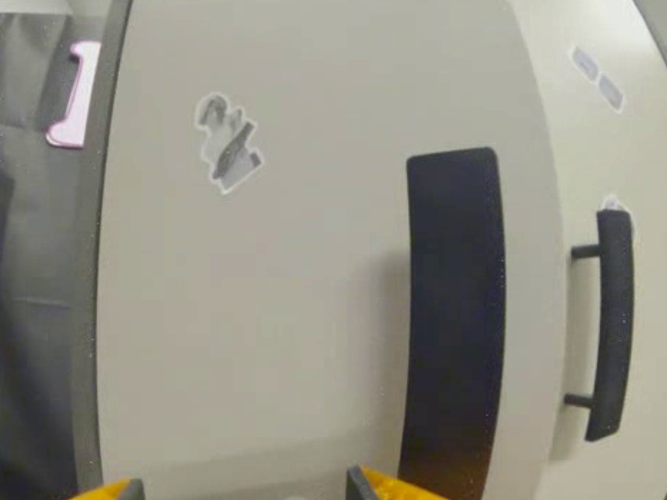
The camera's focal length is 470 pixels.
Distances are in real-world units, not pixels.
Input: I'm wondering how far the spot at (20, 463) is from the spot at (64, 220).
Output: That's roughly 55.4 cm.
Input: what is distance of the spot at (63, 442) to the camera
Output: Roughly 65.3 cm.
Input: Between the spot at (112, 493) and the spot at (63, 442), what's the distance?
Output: Roughly 73.7 cm.
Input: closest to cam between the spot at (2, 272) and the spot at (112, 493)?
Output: It looks like the spot at (112, 493) is nearer.
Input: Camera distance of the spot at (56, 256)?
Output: 74.7 cm from the camera.
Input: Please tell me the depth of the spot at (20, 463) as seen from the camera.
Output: Close to 60.7 cm.
